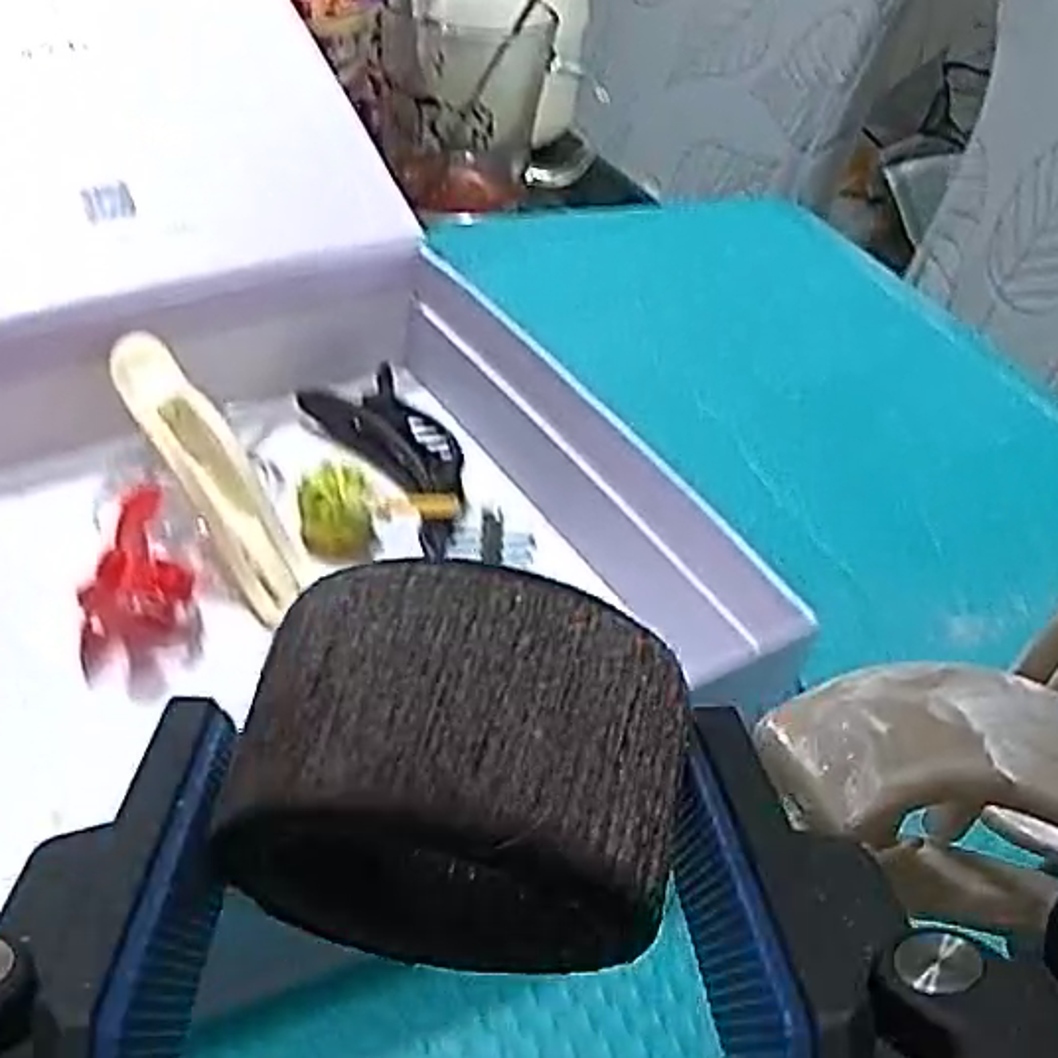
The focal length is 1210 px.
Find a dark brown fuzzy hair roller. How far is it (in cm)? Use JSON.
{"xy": [460, 758], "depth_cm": 9.1}
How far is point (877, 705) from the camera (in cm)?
11.6
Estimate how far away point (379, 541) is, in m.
0.398
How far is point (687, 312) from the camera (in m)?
0.529
